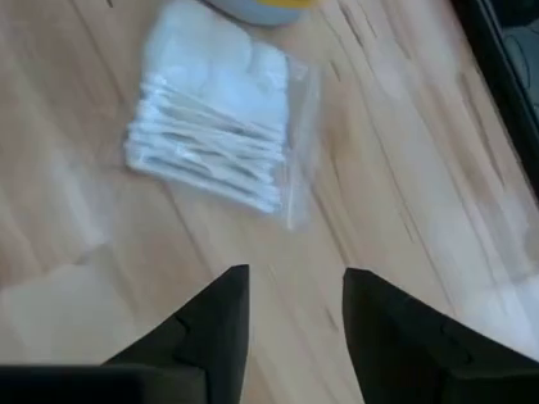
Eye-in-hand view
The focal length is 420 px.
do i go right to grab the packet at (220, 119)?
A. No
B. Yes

A

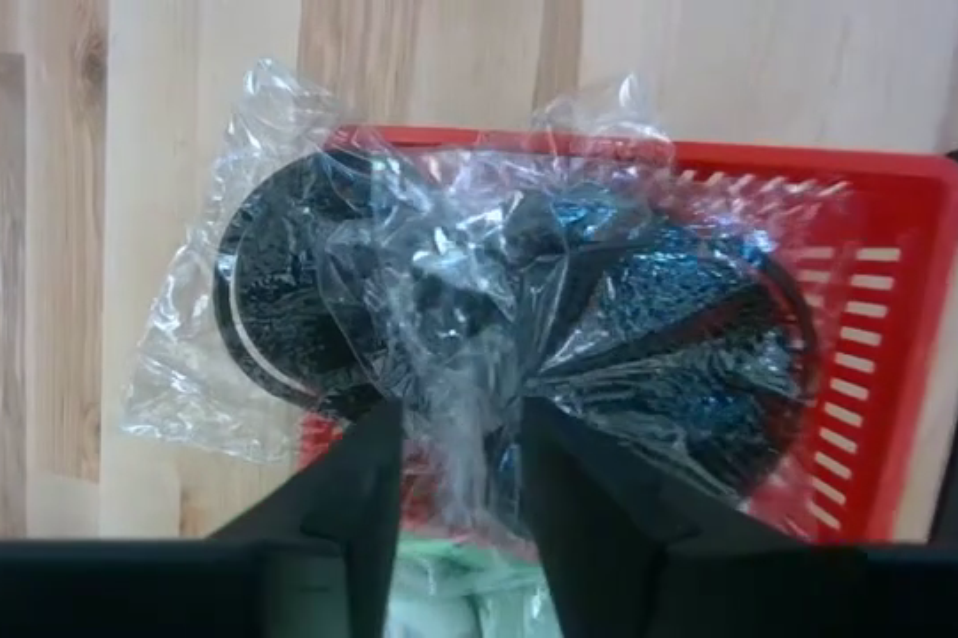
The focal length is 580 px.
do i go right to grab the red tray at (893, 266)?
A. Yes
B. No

A

